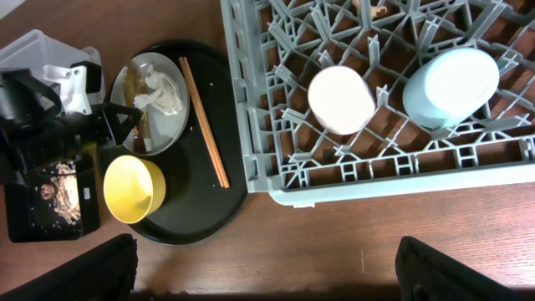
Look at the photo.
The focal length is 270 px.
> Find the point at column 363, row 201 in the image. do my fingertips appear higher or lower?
Lower
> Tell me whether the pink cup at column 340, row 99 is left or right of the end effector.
Right
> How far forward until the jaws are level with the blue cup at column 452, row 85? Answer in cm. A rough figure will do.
17 centimeters
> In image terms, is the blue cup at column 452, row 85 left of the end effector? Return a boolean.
False
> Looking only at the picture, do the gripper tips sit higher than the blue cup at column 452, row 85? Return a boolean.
False
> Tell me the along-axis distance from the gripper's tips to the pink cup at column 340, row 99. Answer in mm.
202 millimeters
